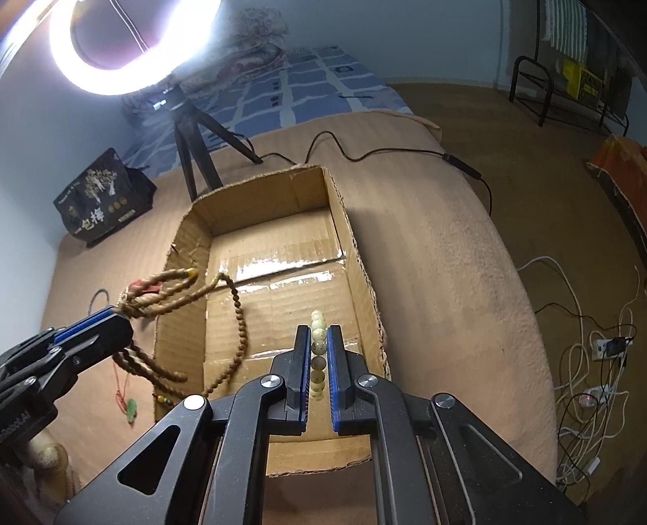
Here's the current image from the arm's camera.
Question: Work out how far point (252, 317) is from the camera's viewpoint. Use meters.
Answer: Roughly 0.233 meters

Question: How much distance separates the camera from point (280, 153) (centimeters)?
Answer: Roughly 37.4 centimeters

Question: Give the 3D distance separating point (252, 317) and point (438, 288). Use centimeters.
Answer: Roughly 18.0 centimeters

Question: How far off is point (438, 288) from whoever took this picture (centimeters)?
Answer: Roughly 21.5 centimeters

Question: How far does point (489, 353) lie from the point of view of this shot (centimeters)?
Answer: Roughly 17.5 centimeters

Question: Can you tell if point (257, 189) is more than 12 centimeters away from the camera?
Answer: Yes

